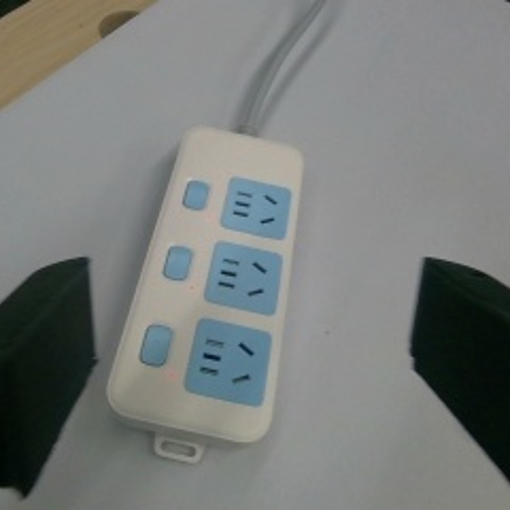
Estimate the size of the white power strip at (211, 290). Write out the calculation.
True size ≈ 17.2 cm
Edges: (178, 457), (242, 136)
Apparent size = √((242 − 178)² + (457 − 136)²) = 327 px
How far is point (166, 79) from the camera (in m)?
0.325
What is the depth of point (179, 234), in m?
0.231
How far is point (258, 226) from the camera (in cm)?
23.8
